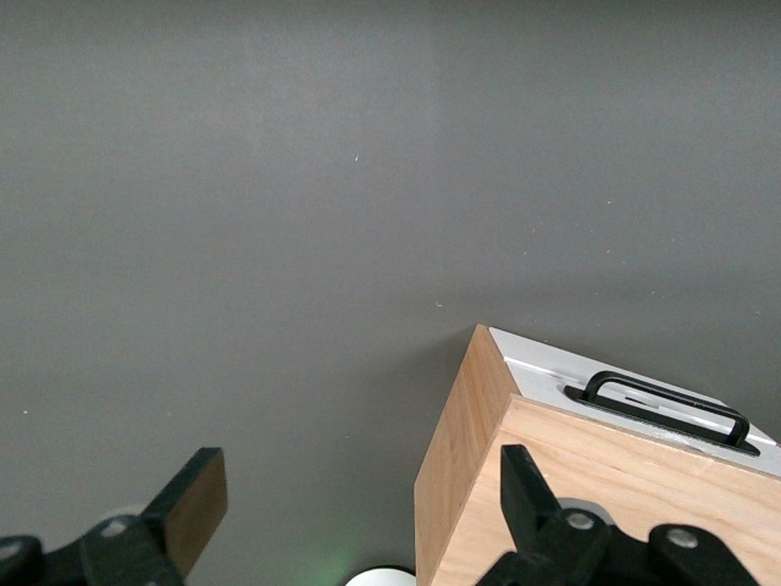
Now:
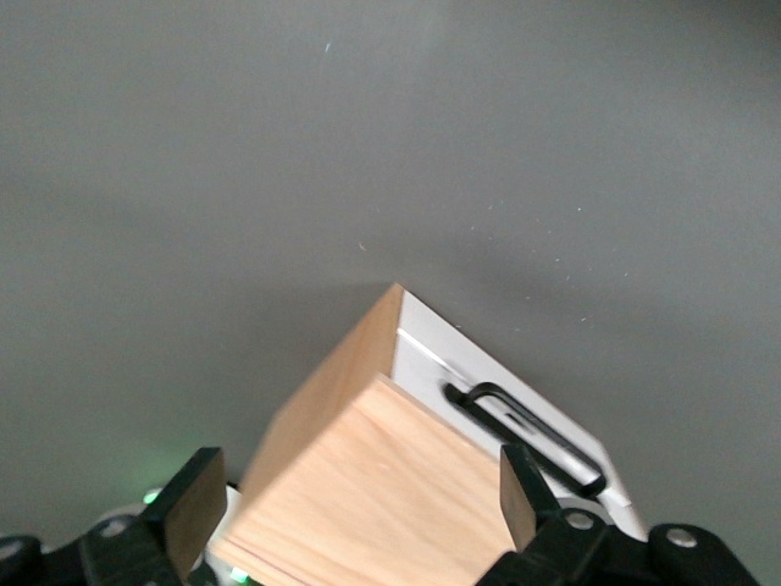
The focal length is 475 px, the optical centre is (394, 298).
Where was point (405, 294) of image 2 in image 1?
[491, 330]
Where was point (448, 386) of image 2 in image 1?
[567, 388]
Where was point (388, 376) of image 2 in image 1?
[519, 394]
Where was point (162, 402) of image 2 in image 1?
[309, 506]
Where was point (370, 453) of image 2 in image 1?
hidden
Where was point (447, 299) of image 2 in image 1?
[526, 321]
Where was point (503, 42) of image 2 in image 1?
[493, 99]
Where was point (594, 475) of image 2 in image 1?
[731, 424]
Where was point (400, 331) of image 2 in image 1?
[505, 358]
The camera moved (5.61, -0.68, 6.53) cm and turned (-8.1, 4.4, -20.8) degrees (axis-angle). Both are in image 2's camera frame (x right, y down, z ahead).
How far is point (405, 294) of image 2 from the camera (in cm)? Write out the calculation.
Same point in image 1: (491, 330)
Lens distortion: small
Corrected for the turn = (491, 330) rotated by (8.1, -4.4, 20.8) degrees = (449, 290)
Shift in x = 449 − 405 = 44 px
Pixels from centre = 449 − 394 = 55 px
Depth = (focal length × move right − pixels from centre × move ahead) ÷ shift = (475 × 5.61 − 55 × 6.53) ÷ 44 = (2664.75 − 359.15) ÷ 44 = 2305.6 ÷ 44 = 52.4 cm
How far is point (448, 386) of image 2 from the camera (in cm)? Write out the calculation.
Same point in image 1: (567, 388)
Lens distortion: small
Corrected for the turn = (567, 388) rotated by (8.1, -4.4, 20.8) degrees = (495, 366)
Shift in x = 495 − 448 = 47 px
Pixels from centre = 495 − 394 = 101 px
Depth = (focal length × move right − pixels from centre × move ahead) ÷ shift = (475 × 5.61 − 101 × 6.53) ÷ 47 = (2664.75 − 659.53) ÷ 47 = 2005.22 ÷ 47 = 42.7 cm
